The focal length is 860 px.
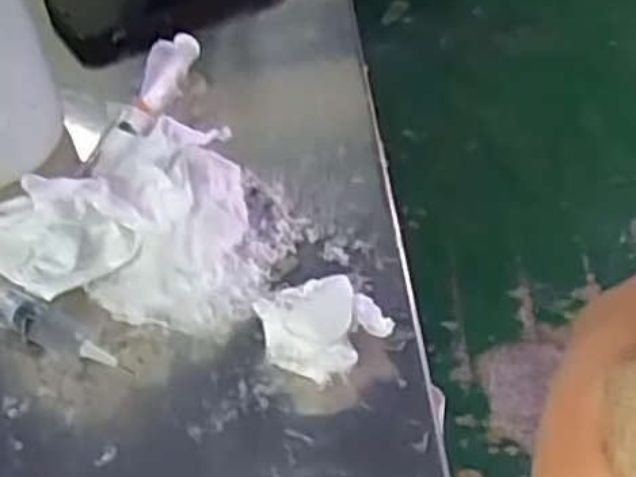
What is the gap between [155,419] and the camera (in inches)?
14.13

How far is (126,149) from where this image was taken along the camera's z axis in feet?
1.33

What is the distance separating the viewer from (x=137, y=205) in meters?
0.38

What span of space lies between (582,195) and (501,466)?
55.6 centimetres

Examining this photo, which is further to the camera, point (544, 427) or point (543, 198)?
point (543, 198)

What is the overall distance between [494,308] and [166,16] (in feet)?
2.88

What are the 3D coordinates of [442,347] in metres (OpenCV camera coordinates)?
(0.186, 0.163, 1.278)

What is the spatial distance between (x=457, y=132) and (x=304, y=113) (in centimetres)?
116.1

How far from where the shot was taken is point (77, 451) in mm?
352

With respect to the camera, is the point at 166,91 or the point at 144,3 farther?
the point at 144,3

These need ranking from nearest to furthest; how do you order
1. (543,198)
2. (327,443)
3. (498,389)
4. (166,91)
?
(327,443) < (166,91) < (498,389) < (543,198)

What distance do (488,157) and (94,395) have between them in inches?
49.68

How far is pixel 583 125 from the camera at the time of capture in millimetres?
1574

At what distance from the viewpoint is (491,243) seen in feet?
4.72

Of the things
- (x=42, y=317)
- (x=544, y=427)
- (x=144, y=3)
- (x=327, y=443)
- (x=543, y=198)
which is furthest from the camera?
(x=543, y=198)

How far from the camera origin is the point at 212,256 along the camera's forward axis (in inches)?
15.57

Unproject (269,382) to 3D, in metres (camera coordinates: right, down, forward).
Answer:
(-0.021, 0.062, 0.369)

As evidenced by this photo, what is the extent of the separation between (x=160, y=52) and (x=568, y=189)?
44.09 inches

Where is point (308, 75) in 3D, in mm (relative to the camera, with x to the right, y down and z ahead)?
(-6, -98, 520)

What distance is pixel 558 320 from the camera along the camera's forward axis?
4.282ft

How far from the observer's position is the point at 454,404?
1.20 m

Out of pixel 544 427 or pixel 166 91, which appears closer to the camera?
pixel 544 427

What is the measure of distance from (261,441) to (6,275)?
14.3 cm
